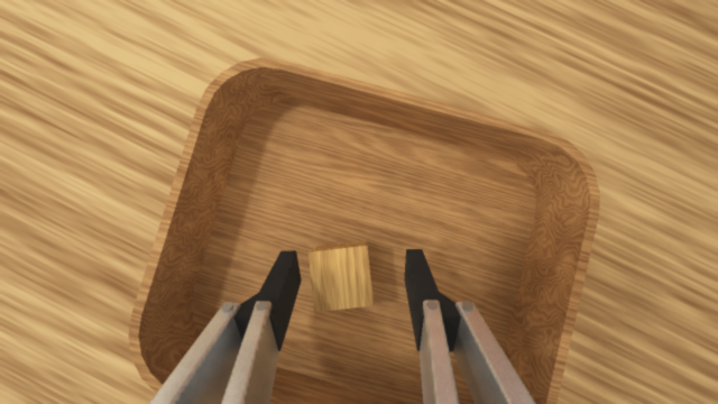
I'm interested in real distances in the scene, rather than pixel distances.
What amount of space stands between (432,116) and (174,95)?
0.185 meters

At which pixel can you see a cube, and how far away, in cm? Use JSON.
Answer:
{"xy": [340, 276], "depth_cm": 15.3}

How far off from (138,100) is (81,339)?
174mm

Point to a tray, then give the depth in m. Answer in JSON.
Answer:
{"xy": [384, 191], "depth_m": 0.190}

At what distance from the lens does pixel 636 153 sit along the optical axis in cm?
19.4

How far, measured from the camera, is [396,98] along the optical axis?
148 millimetres

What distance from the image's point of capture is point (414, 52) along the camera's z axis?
19.9 centimetres

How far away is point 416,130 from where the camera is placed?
184 mm

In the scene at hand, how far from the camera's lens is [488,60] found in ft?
0.651

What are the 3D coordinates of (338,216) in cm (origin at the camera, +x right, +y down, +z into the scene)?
(-1.5, 1.0, 18.9)

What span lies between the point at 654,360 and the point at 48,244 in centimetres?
43.3

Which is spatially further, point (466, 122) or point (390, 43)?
point (390, 43)

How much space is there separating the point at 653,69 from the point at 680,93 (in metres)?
0.026

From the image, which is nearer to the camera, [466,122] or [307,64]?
[466,122]

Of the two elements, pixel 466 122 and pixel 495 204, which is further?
pixel 495 204

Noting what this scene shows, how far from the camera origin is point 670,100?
0.645ft

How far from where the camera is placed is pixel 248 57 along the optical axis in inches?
7.84

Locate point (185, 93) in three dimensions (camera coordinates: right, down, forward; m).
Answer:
(-0.127, -0.080, 0.198)

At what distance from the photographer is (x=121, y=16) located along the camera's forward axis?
20.1 centimetres
